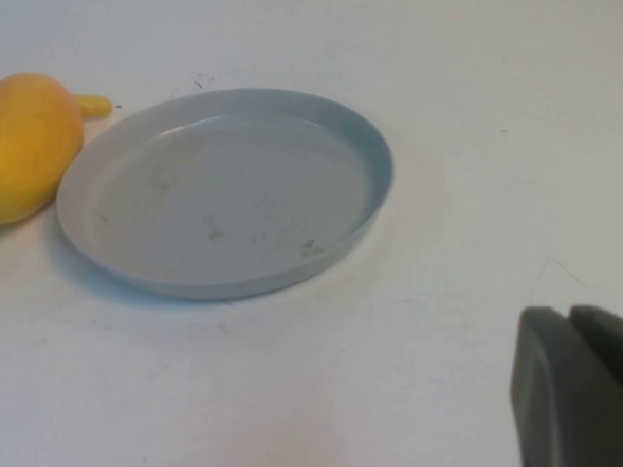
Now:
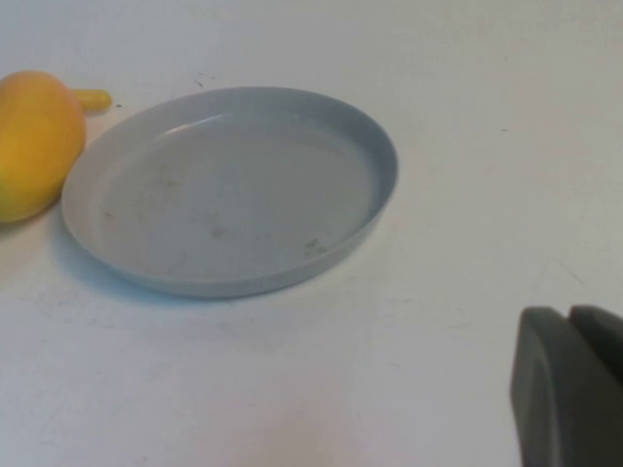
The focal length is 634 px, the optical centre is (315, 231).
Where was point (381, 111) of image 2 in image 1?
[376, 112]
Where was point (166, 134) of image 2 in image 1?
[162, 136]
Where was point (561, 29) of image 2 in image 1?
[554, 31]
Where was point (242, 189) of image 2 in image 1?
[239, 190]
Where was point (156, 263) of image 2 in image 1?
[152, 265]
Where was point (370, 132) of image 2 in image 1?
[366, 133]
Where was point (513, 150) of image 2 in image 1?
[509, 151]
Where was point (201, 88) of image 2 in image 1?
[196, 90]
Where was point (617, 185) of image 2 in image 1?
[612, 185]
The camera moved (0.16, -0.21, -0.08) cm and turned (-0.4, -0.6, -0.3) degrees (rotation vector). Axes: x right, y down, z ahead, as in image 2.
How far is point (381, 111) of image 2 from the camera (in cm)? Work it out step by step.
Match in image 1: (376, 112)
Lens distortion: small
Without the rotation = (376, 112) rotated by (0.4, 0.6, 0.3) degrees = (383, 108)
Disparity in y = 108 − 111 = -3 px, too small to triangulate
Depth by eye ≈ 43.1 cm
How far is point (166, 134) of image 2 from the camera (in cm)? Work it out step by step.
Match in image 1: (162, 136)
Lens distortion: small
Without the rotation = (162, 136) rotated by (0.4, 0.6, 0.3) degrees = (169, 131)
Disparity in x = 169 − 166 = 3 px, too small to triangulate
Depth by eye ≈ 40.7 cm
